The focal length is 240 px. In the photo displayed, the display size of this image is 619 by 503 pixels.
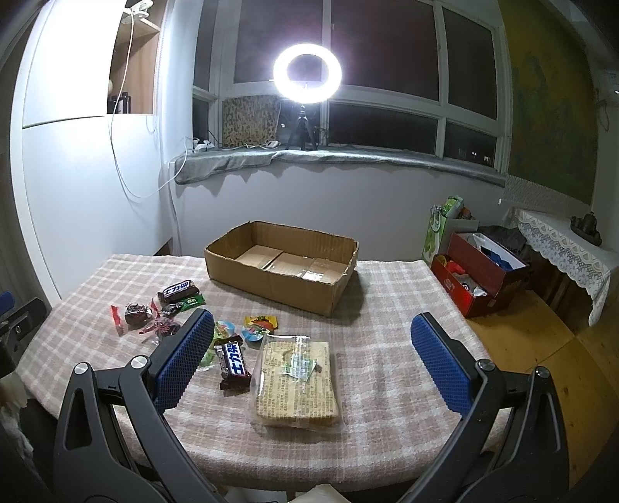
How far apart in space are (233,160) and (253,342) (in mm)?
692

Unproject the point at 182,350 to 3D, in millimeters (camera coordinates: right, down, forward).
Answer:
(-49, 40, 75)

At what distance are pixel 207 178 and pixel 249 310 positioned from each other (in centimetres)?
65.4

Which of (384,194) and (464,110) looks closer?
(384,194)

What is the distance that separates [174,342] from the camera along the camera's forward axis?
0.076 meters

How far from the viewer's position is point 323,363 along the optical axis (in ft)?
0.791

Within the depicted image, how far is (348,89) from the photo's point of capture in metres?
1.326

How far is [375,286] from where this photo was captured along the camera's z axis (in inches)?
16.95

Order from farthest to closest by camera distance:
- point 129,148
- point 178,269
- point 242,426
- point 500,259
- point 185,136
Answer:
1. point 185,136
2. point 500,259
3. point 129,148
4. point 178,269
5. point 242,426

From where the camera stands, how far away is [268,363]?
0.237m

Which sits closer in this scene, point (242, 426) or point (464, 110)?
point (242, 426)

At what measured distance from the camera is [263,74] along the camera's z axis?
126.0 cm

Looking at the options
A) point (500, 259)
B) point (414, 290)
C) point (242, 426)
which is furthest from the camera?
point (500, 259)

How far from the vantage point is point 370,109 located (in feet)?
4.602

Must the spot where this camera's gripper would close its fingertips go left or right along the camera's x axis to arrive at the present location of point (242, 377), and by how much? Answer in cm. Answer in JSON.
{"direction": "left", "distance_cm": 7.8}

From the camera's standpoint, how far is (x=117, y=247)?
547 millimetres

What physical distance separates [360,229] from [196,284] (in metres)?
0.681

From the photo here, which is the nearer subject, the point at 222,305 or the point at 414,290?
the point at 222,305

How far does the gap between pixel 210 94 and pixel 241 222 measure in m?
0.945

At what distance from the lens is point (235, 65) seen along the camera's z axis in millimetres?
1207

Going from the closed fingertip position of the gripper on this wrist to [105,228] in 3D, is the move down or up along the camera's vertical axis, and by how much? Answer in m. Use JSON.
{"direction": "up", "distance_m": 0.081}

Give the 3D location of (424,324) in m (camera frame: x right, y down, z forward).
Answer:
(0.051, 0.036, 0.094)

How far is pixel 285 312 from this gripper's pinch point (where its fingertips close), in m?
0.250

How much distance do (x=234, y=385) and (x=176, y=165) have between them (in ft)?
2.771

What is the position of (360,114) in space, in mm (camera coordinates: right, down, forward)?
(339, -878, 1419)

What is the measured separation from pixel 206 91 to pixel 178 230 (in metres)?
0.979

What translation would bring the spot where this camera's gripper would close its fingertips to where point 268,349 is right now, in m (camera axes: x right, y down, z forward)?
(-0.050, 0.086, 0.127)
